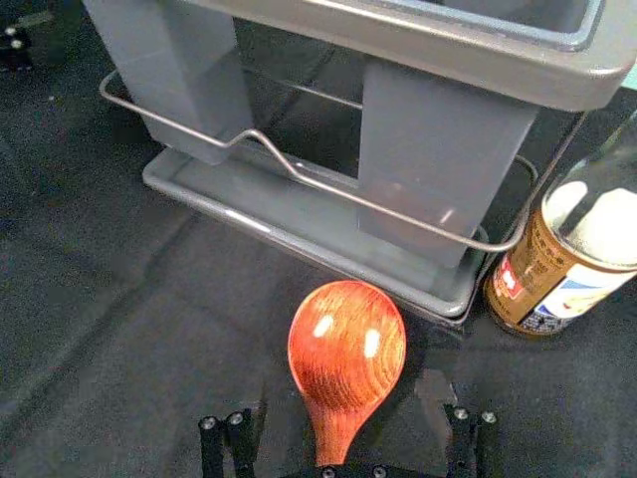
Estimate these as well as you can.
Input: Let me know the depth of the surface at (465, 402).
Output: Around 8.1 in.
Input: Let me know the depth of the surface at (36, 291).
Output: Around 9.8 in.
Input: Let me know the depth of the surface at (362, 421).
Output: Around 7.4 in.
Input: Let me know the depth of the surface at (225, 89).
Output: Around 8.6 in.
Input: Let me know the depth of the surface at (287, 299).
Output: Around 9.4 in.
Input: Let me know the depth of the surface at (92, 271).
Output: Around 10.0 in.
